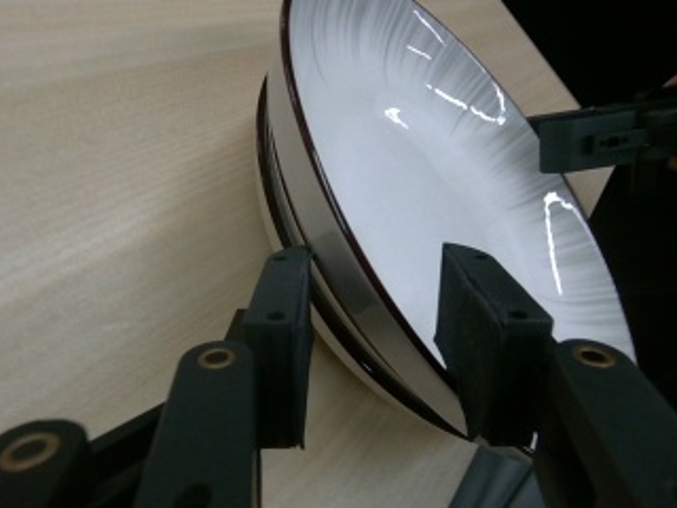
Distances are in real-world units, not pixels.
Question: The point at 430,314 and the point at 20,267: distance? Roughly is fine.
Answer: ~132 mm

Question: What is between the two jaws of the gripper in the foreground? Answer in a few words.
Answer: the rim of a plate

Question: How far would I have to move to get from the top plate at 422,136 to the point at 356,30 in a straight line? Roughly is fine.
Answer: ~57 mm

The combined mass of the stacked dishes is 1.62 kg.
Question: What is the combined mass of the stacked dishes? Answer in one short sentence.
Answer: The stacked dishes have a combined mass of 1.62 kg.

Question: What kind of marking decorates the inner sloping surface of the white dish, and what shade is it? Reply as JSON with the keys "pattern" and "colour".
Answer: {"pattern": "radiating streaks", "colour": "grey"}

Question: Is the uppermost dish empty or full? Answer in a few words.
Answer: It is empty.

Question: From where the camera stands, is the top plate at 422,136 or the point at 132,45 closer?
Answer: The point at 132,45

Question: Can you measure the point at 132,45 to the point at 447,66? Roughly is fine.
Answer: ~139 mm

